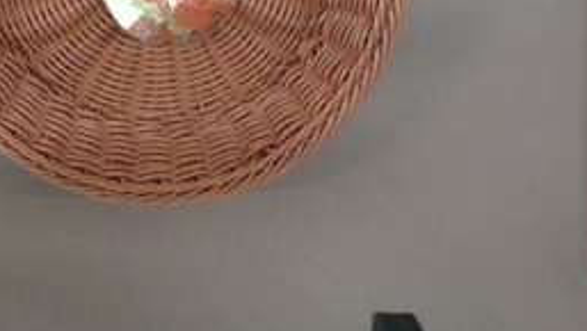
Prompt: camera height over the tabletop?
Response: 56.4cm.

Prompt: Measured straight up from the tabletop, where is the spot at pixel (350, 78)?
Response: 5.4cm.

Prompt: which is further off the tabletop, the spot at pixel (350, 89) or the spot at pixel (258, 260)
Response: The spot at pixel (350, 89).

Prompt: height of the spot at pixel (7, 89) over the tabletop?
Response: 3.1cm.

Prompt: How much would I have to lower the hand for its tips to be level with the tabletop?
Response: 41.5cm.

